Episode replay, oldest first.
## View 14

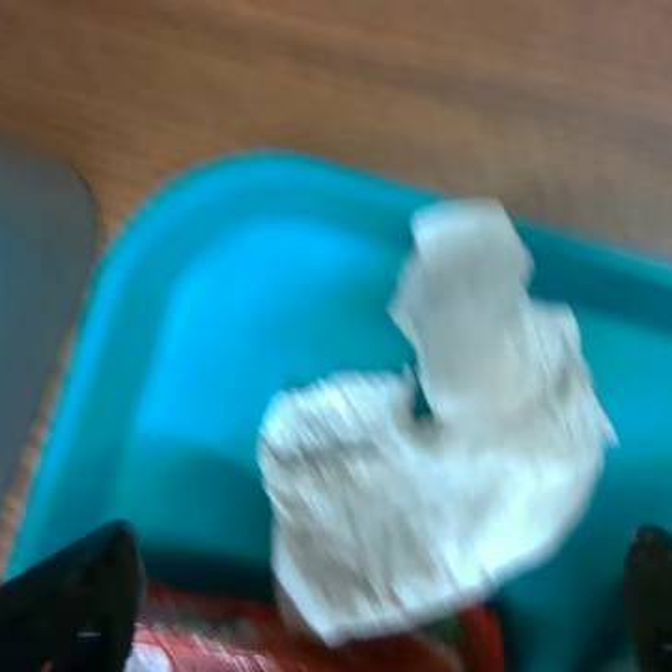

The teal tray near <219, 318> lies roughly 9.9 cm from the fingertips.
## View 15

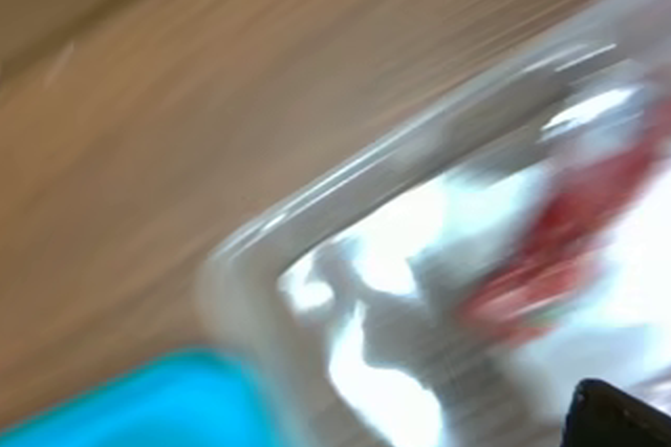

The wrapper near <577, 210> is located 25.5 cm from the end effector's fingertips.
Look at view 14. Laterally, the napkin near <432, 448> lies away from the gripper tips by 1.1 cm right.
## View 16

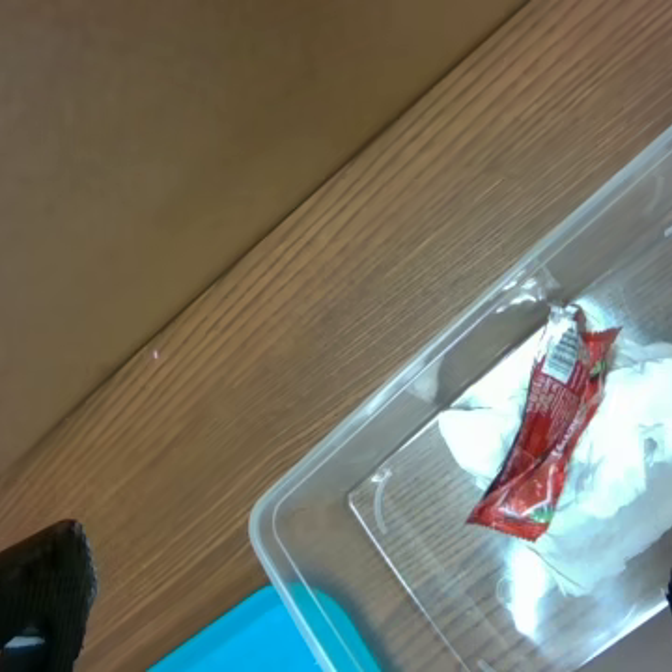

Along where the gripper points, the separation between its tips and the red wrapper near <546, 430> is 20.5 cm.
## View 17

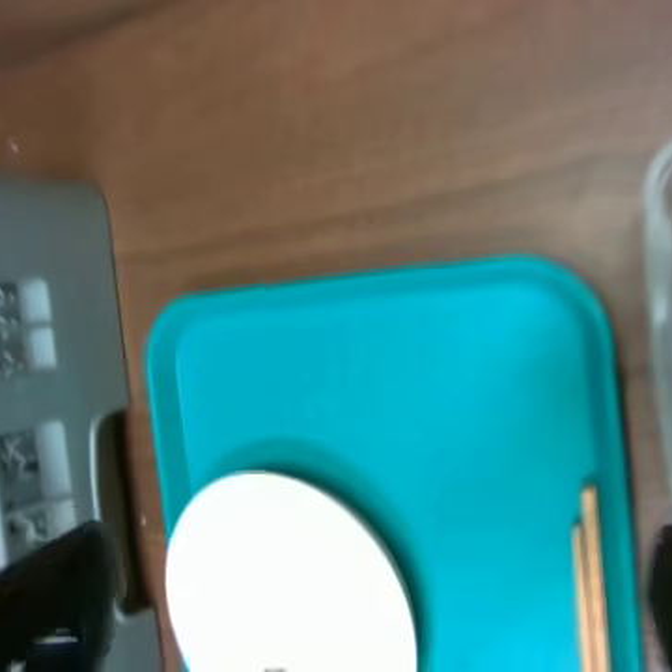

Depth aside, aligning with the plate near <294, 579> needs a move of 5.6 cm left and 23.5 cm down.
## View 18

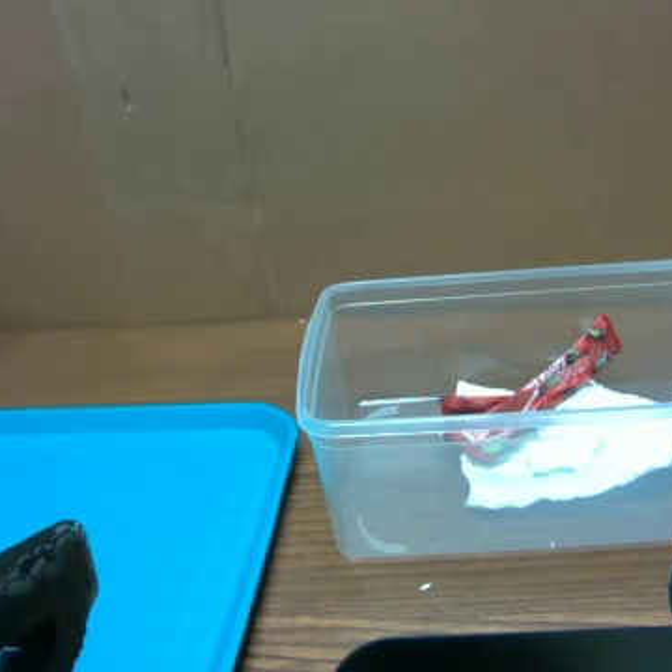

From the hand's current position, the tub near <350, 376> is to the left.
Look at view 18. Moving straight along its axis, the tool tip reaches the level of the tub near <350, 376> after 33.7 cm.
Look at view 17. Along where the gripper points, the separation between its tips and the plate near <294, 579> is 21.6 cm.
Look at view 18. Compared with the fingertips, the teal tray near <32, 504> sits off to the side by 23.1 cm left.
